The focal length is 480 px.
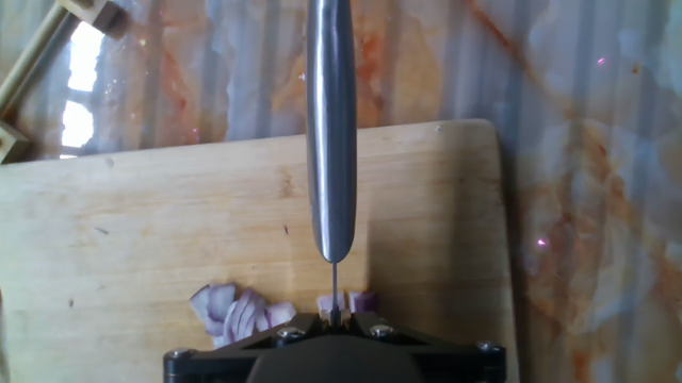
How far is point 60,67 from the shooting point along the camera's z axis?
1.104 ft

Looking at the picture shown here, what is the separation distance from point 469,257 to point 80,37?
0.300 metres

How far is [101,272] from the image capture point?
0.314 meters

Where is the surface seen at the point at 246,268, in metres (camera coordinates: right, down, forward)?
(-0.062, 0.052, 0.305)

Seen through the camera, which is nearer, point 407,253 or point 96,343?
point 407,253

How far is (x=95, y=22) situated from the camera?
322 millimetres

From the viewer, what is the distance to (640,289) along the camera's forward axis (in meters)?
0.298

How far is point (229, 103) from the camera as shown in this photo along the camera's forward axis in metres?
0.325

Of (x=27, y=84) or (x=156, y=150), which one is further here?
(x=27, y=84)

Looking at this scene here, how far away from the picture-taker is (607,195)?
11.83 inches

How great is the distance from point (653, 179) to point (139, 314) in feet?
1.099

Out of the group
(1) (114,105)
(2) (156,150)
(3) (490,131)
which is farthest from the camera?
(1) (114,105)

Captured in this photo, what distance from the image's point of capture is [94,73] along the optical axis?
0.334 m

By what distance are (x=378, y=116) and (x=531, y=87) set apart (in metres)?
0.097

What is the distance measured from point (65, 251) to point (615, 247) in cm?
35.1

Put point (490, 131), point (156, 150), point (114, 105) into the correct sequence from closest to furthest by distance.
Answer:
point (490, 131), point (156, 150), point (114, 105)

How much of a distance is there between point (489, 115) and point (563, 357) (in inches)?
6.27

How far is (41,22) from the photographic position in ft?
1.108

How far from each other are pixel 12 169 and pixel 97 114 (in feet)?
0.211

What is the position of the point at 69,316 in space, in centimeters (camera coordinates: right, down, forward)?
(-18.0, 8.5, 31.8)

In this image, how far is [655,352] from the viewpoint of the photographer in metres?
0.298

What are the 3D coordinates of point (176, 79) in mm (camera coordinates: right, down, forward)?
(-114, -73, 328)
